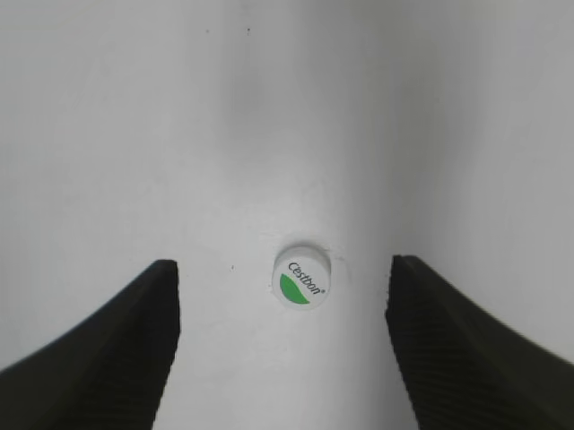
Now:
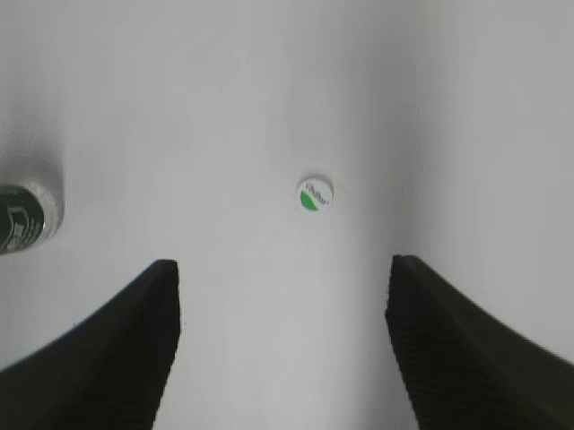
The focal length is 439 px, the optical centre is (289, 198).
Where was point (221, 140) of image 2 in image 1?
[150, 190]
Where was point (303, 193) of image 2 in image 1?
[285, 277]
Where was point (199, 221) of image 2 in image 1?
hidden
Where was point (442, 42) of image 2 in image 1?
[515, 22]
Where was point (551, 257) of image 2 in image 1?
out of view
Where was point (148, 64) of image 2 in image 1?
[14, 67]
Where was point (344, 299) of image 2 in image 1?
[350, 415]
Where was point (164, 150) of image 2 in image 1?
[59, 208]
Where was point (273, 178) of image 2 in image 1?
[236, 248]
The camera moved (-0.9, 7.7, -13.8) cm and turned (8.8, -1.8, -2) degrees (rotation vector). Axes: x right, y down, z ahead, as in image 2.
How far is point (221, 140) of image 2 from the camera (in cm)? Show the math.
Same point in image 1: (150, 190)
Lens distortion: small
Corrected for the turn = (150, 190) rotated by (-8.8, 1.8, 2) degrees = (163, 253)
Shift in y = 253 - 140 = 113 px
Pixels from centre = 253 - 198 = 55 px
Depth = (focal length × move down - pixels from centre × move ahead) / shift = (439 × 7.7 - 55 × (-13.8)) / 113 = (3380.3 - (-759)) / 113 = 4139.3 / 113 = 36.6 cm
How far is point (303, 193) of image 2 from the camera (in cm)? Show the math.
Same point in image 1: (285, 277)
Lens distortion: small
Corrected for the turn = (285, 277) rotated by (-8.8, 1.8, 2) degrees = (295, 349)
Shift in y = 349 - 193 = 156 px
Pixels from centre = 349 - 198 = 151 px
Depth = (focal length × move down - pixels from centre × move ahead) / shift = (439 × 7.7 - 151 × (-13.8)) / 156 = (3380.3 - (-2083.8)) / 156 = 5464.1 / 156 = 35.0 cm
